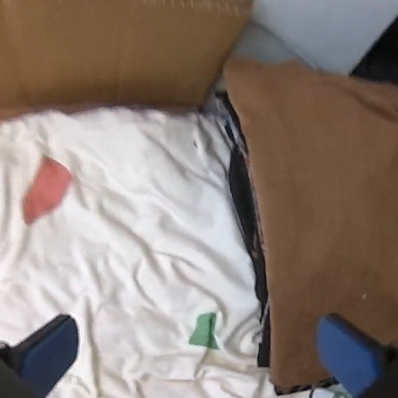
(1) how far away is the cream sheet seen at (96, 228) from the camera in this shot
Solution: 47.7 centimetres
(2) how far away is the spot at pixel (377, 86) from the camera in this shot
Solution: 51.4 centimetres
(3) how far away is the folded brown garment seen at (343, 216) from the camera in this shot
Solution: 42.3 centimetres
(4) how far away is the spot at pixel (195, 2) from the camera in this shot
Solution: 37.3 centimetres
